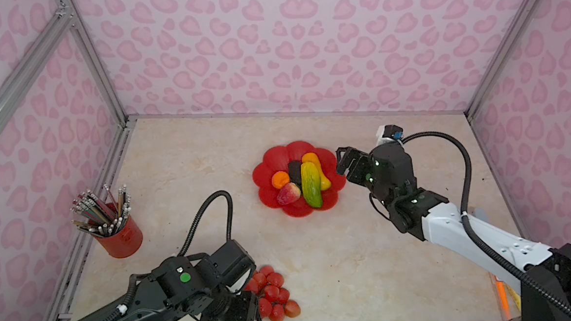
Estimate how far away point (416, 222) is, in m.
0.624
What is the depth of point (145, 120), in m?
1.238
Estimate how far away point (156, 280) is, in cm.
53.4
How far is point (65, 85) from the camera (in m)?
0.973
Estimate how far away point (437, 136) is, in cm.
73.1
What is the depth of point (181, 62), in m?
1.113
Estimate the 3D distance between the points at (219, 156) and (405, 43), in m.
0.647
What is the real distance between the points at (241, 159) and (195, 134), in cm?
19.9
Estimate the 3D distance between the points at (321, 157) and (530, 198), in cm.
58.5
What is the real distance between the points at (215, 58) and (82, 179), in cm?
52.1
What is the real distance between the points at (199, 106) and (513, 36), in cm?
96.7
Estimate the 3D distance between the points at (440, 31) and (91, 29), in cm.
98.0
